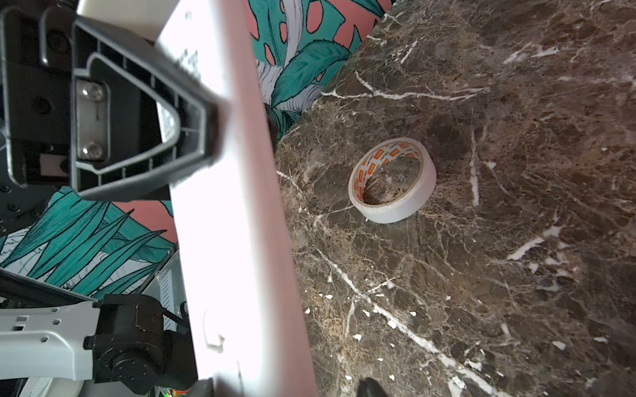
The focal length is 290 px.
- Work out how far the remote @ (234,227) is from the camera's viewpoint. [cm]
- Maybe 8.3 cm.
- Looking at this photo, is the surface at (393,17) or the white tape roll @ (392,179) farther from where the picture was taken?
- It's the surface at (393,17).
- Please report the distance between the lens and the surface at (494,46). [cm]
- The camera is 37.6 cm from the surface at (494,46).
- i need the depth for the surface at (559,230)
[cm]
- It's about 24.2 cm away.
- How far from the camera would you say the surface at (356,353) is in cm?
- Estimated at 27.4 cm.
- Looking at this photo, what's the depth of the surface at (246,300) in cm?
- The surface at (246,300) sits about 7.9 cm away.
